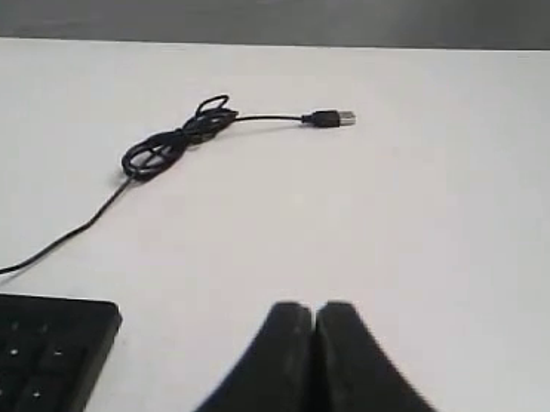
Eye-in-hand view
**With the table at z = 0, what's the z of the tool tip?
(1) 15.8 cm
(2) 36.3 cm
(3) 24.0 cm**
1

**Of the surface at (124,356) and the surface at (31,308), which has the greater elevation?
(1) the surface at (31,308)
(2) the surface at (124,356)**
1

